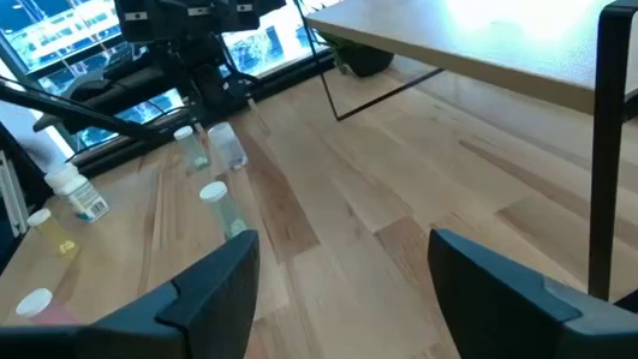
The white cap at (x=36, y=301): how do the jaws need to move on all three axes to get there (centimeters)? 24.6 cm to the left, 15.7 cm down and 17.3 cm forward in the hand's frame.
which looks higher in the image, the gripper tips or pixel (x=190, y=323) The gripper tips are higher in the image.
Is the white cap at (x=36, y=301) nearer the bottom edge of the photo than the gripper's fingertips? Yes.
